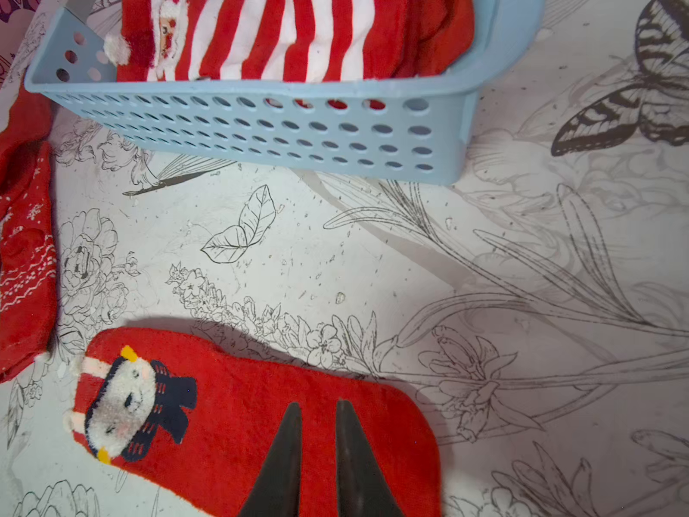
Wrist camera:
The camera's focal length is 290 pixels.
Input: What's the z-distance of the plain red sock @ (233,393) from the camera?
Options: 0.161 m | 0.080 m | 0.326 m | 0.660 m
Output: 0.161 m
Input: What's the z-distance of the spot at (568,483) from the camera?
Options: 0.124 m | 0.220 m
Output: 0.124 m
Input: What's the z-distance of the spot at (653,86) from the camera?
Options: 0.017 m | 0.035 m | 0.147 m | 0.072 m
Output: 0.147 m
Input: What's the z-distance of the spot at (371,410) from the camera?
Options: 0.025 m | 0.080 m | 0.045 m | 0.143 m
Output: 0.143 m
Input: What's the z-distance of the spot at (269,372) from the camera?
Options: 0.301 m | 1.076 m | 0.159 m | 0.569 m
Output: 0.159 m
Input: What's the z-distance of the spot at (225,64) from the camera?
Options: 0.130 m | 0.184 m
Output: 0.184 m
